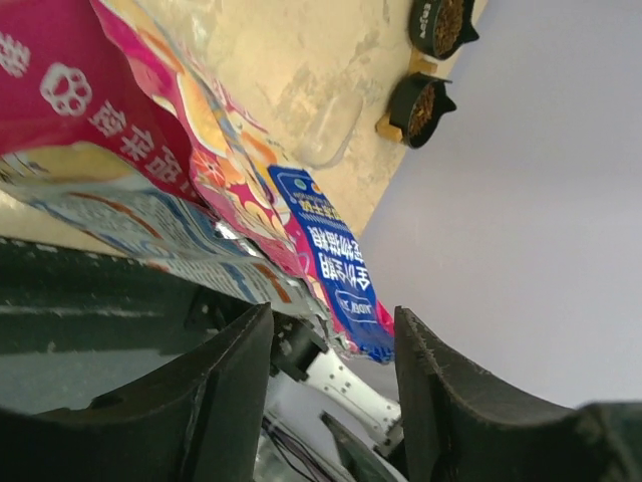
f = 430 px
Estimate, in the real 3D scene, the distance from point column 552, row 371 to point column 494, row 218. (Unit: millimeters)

288

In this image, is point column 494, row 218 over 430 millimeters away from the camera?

yes

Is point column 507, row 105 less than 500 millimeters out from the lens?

no

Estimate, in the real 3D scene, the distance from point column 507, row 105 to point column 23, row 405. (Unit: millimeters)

875

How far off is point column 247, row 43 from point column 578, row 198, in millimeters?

612

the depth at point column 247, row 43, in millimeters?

471

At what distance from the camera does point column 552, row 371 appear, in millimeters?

701

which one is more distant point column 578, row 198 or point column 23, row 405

point column 578, row 198

